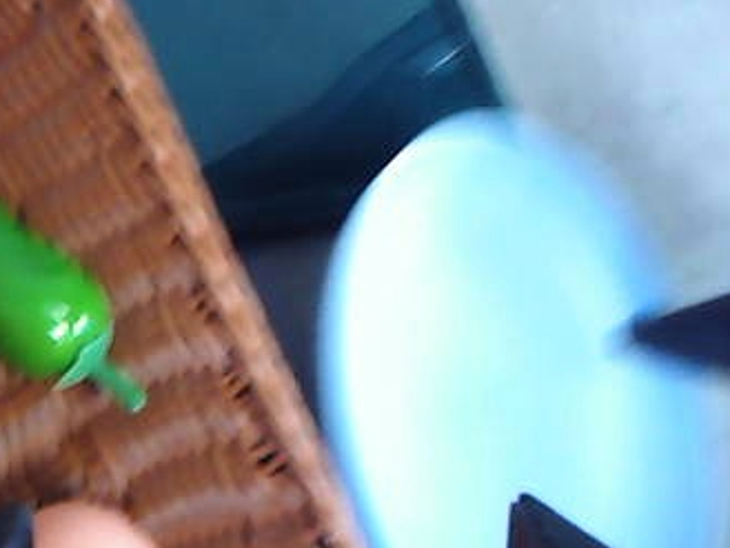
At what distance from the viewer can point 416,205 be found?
0.393 meters

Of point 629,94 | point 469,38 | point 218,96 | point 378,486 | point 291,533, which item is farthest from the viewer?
point 629,94

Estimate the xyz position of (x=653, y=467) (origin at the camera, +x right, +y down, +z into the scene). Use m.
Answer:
(0.118, 0.079, 0.425)

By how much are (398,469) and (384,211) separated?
95 mm

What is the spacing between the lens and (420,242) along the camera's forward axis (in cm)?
39.8

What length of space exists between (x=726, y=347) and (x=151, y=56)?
0.819 feet

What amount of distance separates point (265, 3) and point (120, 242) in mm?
178

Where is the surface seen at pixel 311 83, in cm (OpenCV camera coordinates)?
(-2.2, -7.8, 41.4)

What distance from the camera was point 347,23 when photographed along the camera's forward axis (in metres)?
0.446

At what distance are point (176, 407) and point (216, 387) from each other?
0.013 meters

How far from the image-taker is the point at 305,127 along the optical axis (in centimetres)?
40.0

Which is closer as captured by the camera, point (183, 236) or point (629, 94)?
point (183, 236)

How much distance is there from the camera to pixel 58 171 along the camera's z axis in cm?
27.9

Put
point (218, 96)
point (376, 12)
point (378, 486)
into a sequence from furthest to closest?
point (376, 12), point (218, 96), point (378, 486)

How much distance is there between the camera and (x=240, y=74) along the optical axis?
0.387 metres

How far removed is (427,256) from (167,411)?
6.31 inches

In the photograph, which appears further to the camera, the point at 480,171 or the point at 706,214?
the point at 706,214

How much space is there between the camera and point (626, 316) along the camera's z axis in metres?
0.447

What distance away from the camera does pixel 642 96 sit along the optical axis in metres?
0.613

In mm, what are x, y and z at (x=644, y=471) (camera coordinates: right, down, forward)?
(114, 81, 425)

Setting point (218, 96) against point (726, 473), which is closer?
point (218, 96)

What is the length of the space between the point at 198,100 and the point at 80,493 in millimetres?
157

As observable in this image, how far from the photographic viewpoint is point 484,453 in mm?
387
